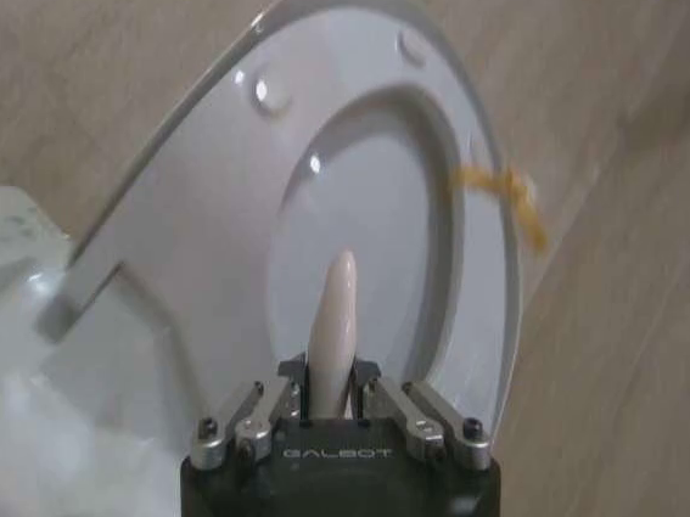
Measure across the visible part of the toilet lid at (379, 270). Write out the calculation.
Actual span: about 38.7 cm
Edges: (181, 104), (507, 378)
Span in pixels = sqrt((507 - 181)^2 + (378 - 104)^2) = 426 px
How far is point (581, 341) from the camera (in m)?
0.749
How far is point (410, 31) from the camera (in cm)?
47.2
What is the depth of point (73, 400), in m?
0.314
